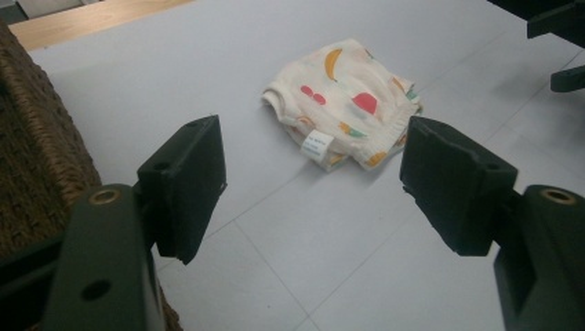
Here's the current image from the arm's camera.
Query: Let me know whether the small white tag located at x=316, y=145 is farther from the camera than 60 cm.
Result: No.
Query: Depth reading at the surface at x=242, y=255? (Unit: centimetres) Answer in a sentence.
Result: The surface at x=242, y=255 has a depth from the camera of 22.9 cm.
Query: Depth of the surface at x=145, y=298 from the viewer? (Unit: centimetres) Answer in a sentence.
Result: Measured from the camera, the surface at x=145, y=298 is 5.1 cm away.
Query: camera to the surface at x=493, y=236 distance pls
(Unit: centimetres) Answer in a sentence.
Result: The surface at x=493, y=236 has a depth from the camera of 8.2 cm.
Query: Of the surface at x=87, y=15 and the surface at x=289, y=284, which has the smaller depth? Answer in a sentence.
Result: Out of the surface at x=87, y=15 and the surface at x=289, y=284, closest to the camera is the surface at x=289, y=284.
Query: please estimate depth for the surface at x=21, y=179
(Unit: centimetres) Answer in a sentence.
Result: As far as I can tell, the surface at x=21, y=179 is 23.8 cm from the camera.
